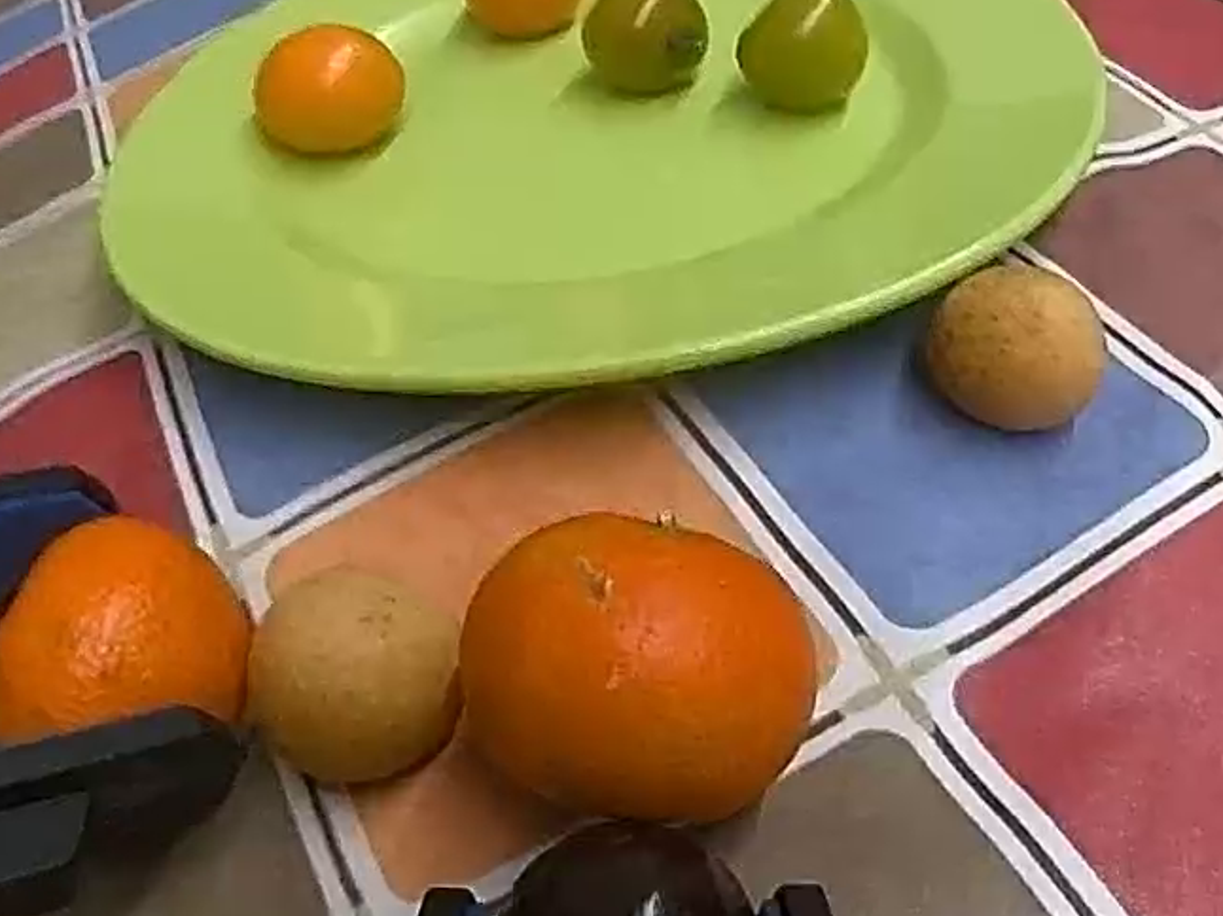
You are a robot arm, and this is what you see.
<question>To make the tan round fruit @ (345,663)'s bounding box enclose the large orange @ (629,663) as well, do you extend it on the left or right side?
A: left B: right</question>
<answer>B</answer>
<question>Sweeping your eyes across the image from right to left, which do you reach first, the large orange @ (629,663) or the tan round fruit @ (345,663)?
A: the large orange B: the tan round fruit</question>
<answer>A</answer>
